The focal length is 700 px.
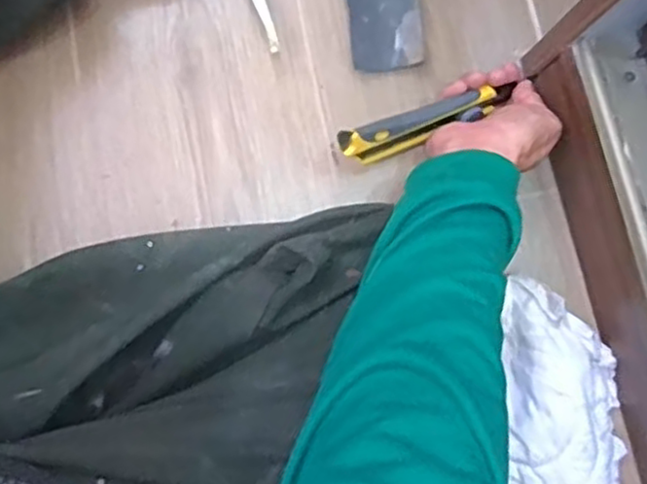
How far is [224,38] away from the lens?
58.7cm

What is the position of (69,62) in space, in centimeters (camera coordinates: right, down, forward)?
(-22.5, -15.9, 58.4)

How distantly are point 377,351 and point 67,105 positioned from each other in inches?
14.80

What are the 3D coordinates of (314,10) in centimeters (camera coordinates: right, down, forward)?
(-0.8, -20.7, 59.2)

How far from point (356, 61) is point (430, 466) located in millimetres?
366

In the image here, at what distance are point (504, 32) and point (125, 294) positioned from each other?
0.384m

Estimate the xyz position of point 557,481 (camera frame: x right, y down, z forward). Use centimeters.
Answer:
(16.8, 16.8, 55.9)

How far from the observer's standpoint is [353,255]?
0.472 meters

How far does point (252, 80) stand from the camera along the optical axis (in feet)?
1.931

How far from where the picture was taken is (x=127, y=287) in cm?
52.9

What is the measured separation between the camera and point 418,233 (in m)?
0.427

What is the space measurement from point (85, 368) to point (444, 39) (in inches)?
15.29

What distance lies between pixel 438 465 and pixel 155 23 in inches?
17.21

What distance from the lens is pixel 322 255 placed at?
45.8 centimetres

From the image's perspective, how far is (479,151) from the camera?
48.3 cm

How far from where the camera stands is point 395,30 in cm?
58.5

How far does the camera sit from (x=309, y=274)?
44.7 centimetres
